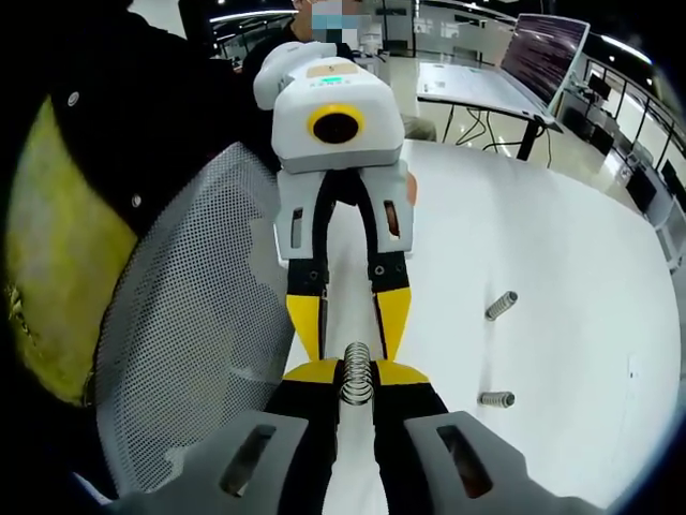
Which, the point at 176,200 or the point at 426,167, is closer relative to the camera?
the point at 176,200

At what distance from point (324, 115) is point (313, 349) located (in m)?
0.128

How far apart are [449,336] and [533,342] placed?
11.9cm

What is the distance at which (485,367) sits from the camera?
20.0 cm

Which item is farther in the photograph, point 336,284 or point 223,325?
point 336,284

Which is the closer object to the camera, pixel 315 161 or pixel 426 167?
pixel 315 161

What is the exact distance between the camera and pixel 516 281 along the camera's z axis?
24.6 cm

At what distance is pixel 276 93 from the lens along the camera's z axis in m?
0.097

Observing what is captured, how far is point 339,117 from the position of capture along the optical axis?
0.092 m

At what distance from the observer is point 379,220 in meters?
0.138

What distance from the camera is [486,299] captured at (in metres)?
0.241

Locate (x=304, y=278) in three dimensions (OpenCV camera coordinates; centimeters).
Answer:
(-2.8, 1.0, 13.4)

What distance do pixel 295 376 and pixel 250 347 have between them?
0.184 m

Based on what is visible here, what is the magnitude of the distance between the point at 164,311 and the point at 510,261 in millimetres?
413

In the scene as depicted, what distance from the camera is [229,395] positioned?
194mm

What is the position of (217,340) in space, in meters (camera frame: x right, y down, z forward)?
(-0.144, 0.083, 0.200)

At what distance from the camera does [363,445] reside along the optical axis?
174mm
